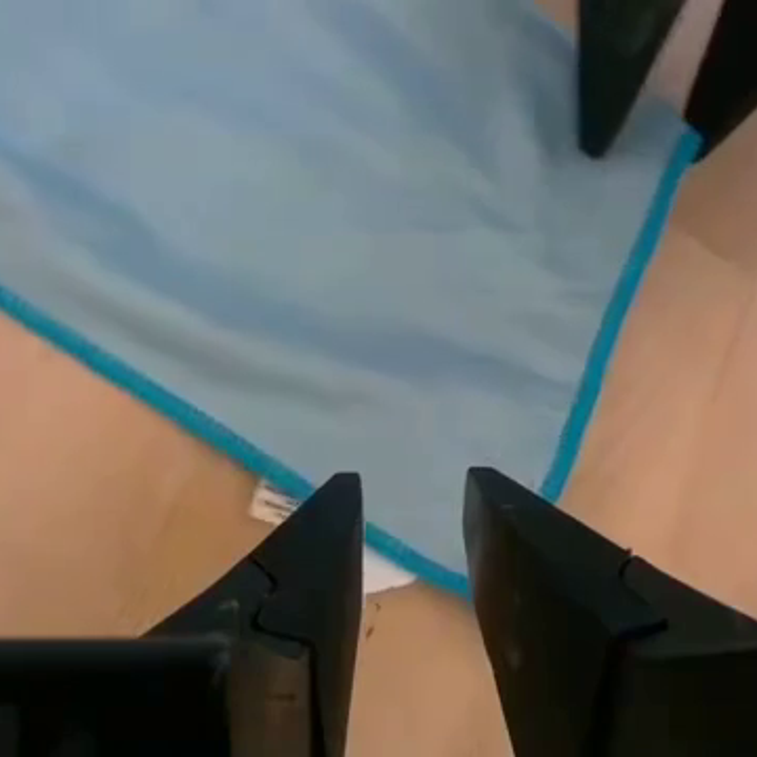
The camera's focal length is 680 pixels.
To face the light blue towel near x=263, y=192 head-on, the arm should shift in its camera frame up.
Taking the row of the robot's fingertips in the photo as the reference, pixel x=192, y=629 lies below it.
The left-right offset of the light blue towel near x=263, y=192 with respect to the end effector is 32 millimetres left.
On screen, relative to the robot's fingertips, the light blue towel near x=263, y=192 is higher.
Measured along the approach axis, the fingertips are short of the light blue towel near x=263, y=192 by 103 millimetres.
